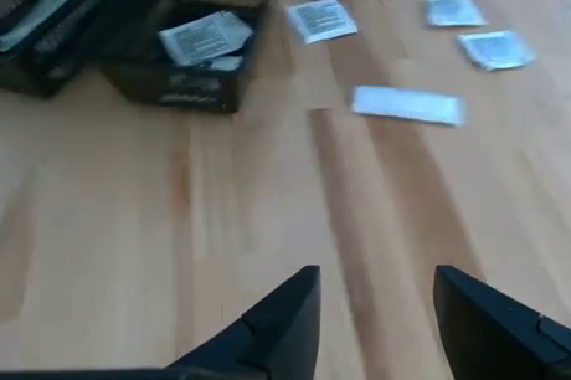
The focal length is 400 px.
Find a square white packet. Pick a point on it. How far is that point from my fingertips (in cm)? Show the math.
Where the fingertips would meet: pixel (384, 279), depth ≈ 10.9 cm
Square white packet: pixel (322, 20), depth ≈ 37.3 cm
Forward = object depth - fingertip depth = 37.3 - 10.9 = 26.4 cm
Right of the fingertips ≈ -3.2 cm
Down from the fingertips ≈ -19.6 cm
Total distance = √(forward² + right² + down²) = √(26.4² + (-3.2)² + (-19.6)²) = 33.0 cm
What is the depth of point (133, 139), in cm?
29.1
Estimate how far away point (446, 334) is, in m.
0.095
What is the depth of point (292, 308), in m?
0.078
